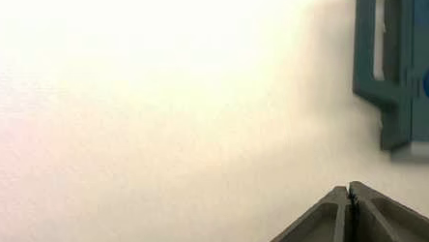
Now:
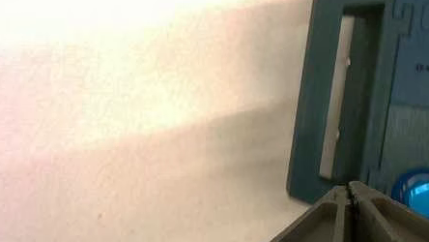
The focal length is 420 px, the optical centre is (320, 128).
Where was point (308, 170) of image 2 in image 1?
[366, 72]
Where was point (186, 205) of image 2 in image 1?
[278, 137]
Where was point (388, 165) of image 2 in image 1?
[418, 63]
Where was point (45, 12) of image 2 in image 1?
[182, 16]
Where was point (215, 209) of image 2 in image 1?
[299, 139]
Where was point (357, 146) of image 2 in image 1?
[396, 60]
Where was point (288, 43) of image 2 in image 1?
[339, 23]
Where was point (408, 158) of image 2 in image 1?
out of view
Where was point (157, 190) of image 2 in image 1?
[258, 127]
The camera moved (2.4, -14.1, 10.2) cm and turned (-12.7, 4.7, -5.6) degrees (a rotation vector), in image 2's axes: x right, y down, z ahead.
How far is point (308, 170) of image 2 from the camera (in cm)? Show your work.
Same point in image 1: (366, 72)
Lens distortion: small
With the camera's turn undone = (366, 72) rotated by (12.7, -4.7, 5.6) degrees = (343, -23)
Shift in y = -23 − 170 = -193 px
Pixels from centre = -23 − 128 = -151 px
Depth = (focal length × move down − pixels from centre × move ahead) ÷ shift = (420 × (-14.1) − (-151) × 10.2) ÷ (-193) = (-5922 − (-1540.2)) ÷ (-193) = -4381.8 ÷ (-193) = 22.7 cm
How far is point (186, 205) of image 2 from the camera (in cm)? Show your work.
Same point in image 1: (278, 137)
Lens distortion: small
With the camera's turn undone = (278, 137) rotated by (12.7, -4.7, 5.6) degrees = (245, 36)
Shift in y = 36 − 205 = -169 px
Pixels from centre = 36 − 128 = -92 px
Depth = (focal length × move down − pixels from centre × move ahead) ÷ shift = (420 × (-14.1) − (-92) × 10.2) ÷ (-169) = (-5922 − (-938.4)) ÷ (-169) = -4983.6 ÷ (-169) = 29.5 cm
